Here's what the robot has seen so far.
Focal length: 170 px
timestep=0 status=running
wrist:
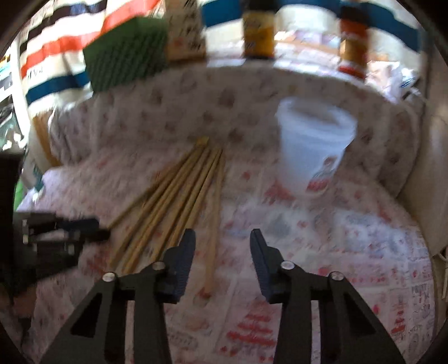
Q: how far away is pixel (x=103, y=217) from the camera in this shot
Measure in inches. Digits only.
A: 7.6
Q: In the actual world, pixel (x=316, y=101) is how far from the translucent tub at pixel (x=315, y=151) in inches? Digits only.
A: 5.0
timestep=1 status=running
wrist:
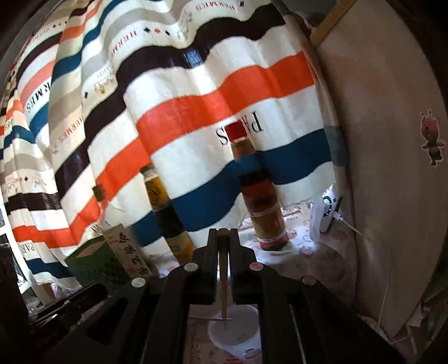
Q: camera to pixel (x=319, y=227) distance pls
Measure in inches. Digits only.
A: 10.9
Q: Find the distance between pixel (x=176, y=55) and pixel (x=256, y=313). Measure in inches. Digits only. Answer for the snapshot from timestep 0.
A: 14.4
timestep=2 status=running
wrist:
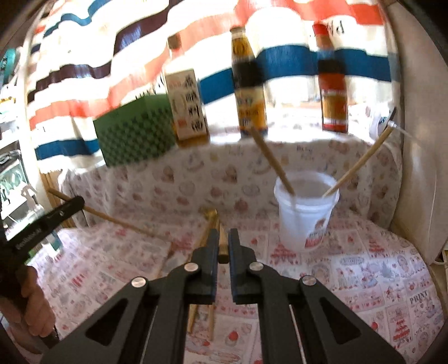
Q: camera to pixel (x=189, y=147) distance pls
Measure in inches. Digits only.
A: 13.1
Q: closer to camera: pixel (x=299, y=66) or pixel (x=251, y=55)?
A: pixel (x=299, y=66)
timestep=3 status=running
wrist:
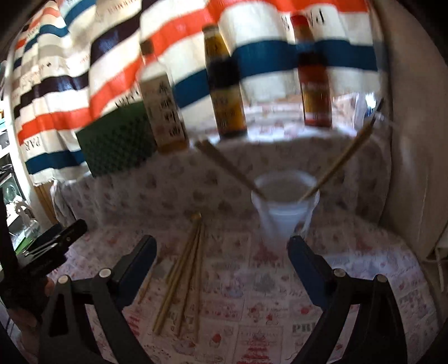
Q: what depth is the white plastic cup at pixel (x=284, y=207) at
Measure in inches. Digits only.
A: 7.5
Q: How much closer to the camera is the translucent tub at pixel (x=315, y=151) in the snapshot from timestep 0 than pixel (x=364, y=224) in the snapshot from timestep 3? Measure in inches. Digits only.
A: 3.7
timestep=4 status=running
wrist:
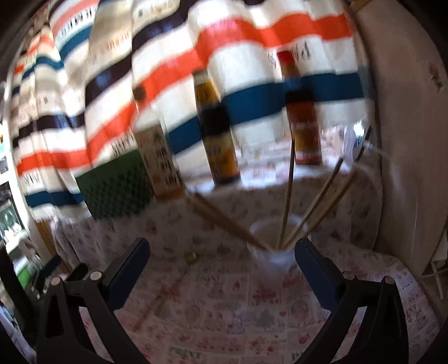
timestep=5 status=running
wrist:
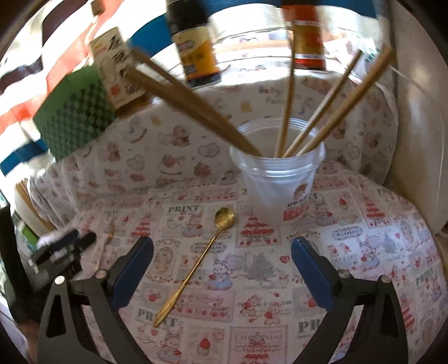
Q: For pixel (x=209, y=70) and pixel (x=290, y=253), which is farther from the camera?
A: pixel (x=209, y=70)
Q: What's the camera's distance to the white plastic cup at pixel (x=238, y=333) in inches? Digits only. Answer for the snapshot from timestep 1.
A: 8.7
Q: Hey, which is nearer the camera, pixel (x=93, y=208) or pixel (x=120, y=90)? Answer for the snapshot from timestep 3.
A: pixel (x=120, y=90)
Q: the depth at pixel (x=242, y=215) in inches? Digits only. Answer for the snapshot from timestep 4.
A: 12.7
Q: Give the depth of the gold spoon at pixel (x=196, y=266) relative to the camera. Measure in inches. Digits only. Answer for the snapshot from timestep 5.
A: 7.2
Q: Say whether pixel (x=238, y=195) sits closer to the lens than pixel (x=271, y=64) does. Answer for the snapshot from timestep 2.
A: no
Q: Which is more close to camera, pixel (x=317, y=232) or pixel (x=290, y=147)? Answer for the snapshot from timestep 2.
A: pixel (x=317, y=232)
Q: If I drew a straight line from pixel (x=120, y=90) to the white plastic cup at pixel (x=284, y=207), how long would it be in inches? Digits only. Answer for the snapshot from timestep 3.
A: 18.2
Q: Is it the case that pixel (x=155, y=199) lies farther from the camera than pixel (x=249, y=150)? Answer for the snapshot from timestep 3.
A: yes
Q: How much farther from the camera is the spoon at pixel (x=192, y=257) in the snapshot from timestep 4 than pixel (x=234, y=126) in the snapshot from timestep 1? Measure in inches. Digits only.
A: 3.4
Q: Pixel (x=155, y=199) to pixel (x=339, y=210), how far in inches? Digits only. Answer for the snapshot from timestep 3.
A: 15.8
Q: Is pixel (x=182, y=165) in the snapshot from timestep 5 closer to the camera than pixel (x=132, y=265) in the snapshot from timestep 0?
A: no
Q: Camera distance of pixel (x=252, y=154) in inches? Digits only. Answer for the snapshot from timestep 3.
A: 11.6
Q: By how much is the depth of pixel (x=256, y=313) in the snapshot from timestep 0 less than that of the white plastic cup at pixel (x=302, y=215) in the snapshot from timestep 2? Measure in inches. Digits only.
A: 3.5
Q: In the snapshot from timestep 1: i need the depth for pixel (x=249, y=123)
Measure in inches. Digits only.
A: 10.5
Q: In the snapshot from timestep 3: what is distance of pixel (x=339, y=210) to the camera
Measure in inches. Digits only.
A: 11.5
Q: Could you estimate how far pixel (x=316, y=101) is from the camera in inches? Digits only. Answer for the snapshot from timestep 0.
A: 8.4
